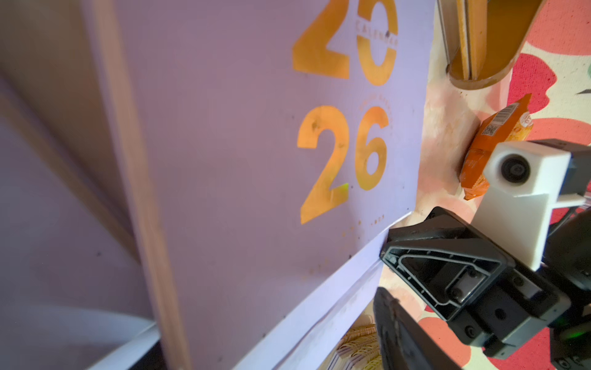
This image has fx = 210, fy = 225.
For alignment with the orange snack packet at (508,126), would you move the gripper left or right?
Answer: right
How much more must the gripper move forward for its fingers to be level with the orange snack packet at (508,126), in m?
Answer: 0.214 meters
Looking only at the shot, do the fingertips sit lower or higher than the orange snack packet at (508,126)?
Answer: lower
